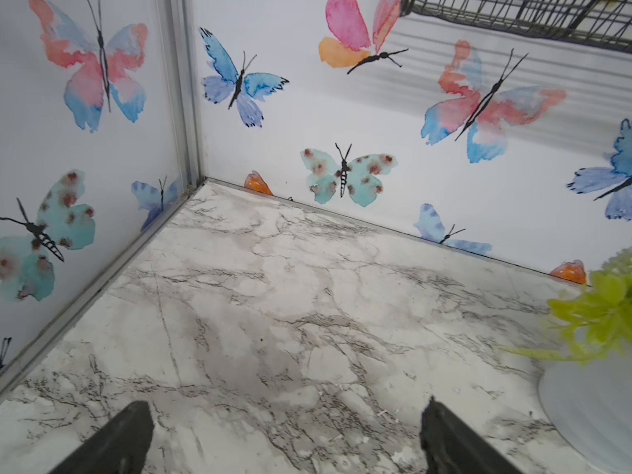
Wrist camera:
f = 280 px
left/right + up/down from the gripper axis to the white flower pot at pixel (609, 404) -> Right 26.2 centimetres, then down 11.3 centimetres
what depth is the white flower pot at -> 22.3 centimetres
